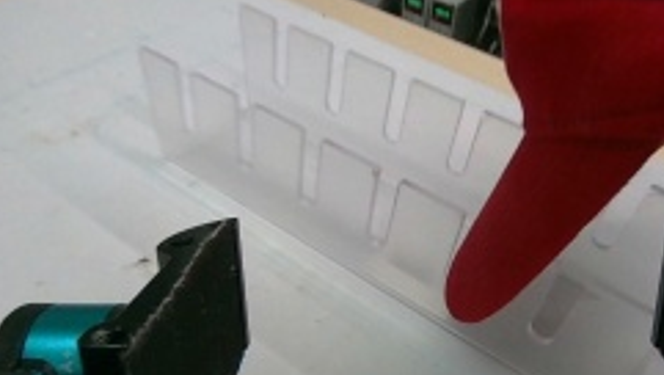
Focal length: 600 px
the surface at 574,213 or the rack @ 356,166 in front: The surface at 574,213
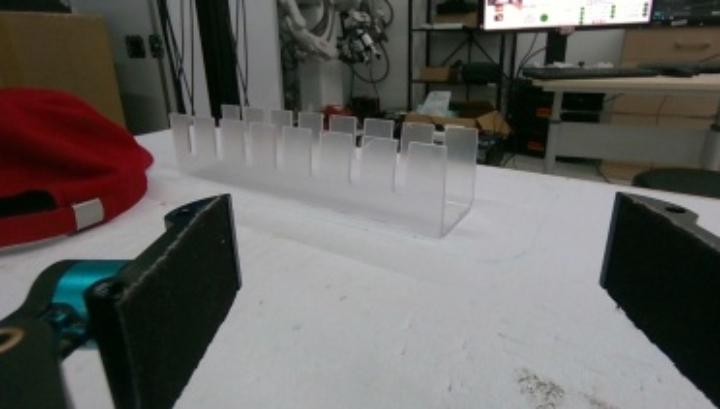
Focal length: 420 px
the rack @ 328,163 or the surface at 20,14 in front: The rack @ 328,163
